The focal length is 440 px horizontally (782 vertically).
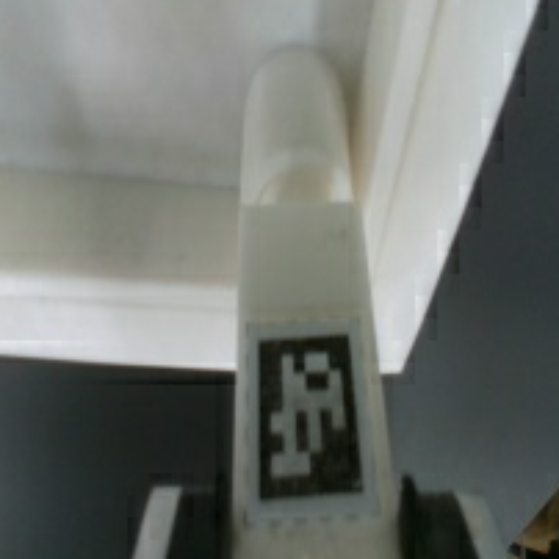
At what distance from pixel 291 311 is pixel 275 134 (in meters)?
0.047

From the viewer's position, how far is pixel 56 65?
0.434 feet

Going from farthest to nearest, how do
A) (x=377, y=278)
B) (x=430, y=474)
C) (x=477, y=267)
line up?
1. (x=430, y=474)
2. (x=477, y=267)
3. (x=377, y=278)

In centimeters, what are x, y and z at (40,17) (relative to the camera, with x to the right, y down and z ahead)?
(-6.8, -4.2, 12.5)

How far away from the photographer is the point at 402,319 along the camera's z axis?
0.149 metres

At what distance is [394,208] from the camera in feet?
0.408

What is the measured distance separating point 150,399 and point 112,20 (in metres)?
0.127

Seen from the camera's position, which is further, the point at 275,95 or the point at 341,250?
the point at 275,95

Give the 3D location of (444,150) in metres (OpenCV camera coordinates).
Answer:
(0.043, -0.019, 0.114)

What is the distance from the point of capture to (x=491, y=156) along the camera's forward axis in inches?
6.08

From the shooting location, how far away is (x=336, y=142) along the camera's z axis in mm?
124

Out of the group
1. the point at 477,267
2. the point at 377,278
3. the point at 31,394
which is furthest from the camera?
the point at 31,394

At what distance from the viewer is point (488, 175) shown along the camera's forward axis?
15.8 centimetres

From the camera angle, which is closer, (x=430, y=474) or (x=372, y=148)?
(x=372, y=148)

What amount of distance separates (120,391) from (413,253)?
15.4 cm

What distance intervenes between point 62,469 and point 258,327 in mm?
224

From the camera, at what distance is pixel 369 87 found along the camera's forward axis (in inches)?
4.89

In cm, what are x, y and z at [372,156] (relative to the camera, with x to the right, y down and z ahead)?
(2.5, -1.9, 11.8)

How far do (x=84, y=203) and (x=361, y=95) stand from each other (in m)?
0.093

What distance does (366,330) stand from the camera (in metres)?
0.082

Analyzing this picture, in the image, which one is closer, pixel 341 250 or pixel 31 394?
pixel 341 250

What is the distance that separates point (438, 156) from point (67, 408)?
19.6 cm

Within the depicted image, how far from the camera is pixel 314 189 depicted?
0.119 m
